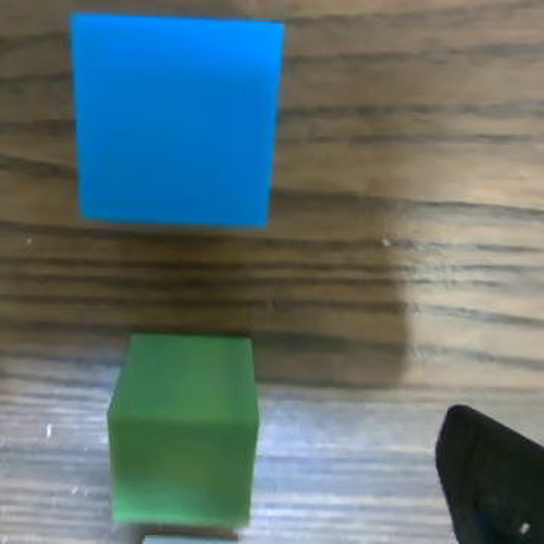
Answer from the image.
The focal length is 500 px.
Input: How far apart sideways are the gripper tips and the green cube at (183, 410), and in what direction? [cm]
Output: 0.4 to the left
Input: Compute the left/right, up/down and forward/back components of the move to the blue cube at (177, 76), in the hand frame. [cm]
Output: 0.4 to the left, 6.6 up, 0.0 back
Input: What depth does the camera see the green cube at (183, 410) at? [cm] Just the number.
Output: 8.6
